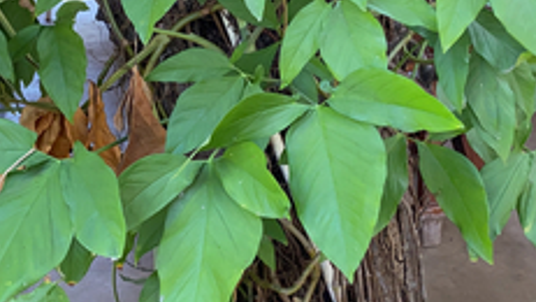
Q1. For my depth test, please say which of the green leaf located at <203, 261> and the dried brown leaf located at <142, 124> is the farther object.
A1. My answer is the dried brown leaf.

